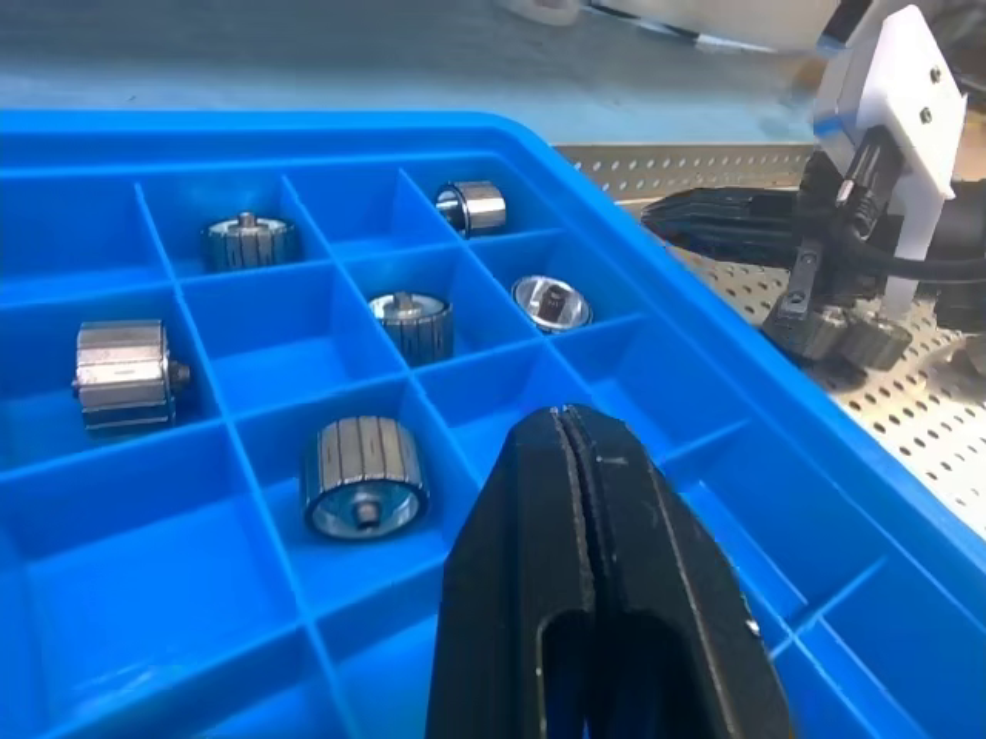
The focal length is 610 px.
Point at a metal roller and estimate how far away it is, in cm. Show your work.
Position in the image: (364, 491)
Edges: (300, 487), (422, 468)
Size in the image = √((422 − 300)² + (487 − 468)²) = 123 px
Physical size ≈ 3.1 cm
Depth = focal length × physical size ÷ size in the image = 610 × 3.1 ÷ 123 = 15.4 cm
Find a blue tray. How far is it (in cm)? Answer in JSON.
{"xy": [173, 601], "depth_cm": 14.8}
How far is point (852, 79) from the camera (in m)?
0.199
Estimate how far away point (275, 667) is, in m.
0.128
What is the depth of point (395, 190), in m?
0.259
